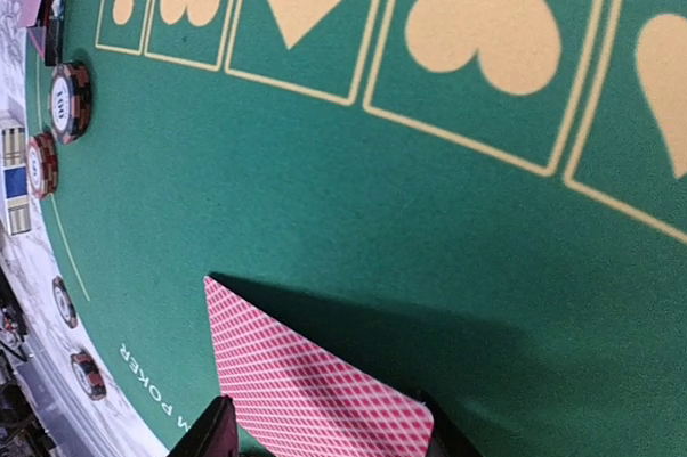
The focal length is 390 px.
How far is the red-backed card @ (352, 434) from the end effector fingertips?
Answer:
The red-backed card @ (352, 434) is 11 mm away.
